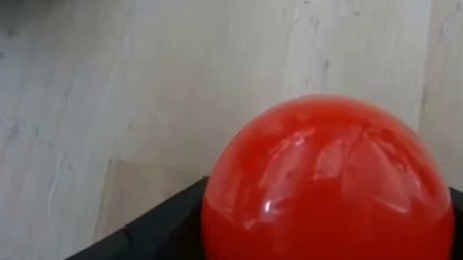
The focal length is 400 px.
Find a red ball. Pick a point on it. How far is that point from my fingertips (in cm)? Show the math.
Where the fingertips would meet: at (321, 195), depth ≈ 11.0 cm
Red ball: at (328, 209), depth ≈ 7.0 cm
Ahead = object depth - fingertip depth = 7.0 - 11.0 = -4.0 cm
Right of the fingertips ≈ -0.2 cm
Down from the fingertips ≈ -0.4 cm
Distance = √(ahead² + right² + down²) = √((-4.0)² + (-0.2)² + (-0.4)²) = 4.0 cm
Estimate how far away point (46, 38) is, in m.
0.110
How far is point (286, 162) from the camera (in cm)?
7.4
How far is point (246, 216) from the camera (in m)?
0.073
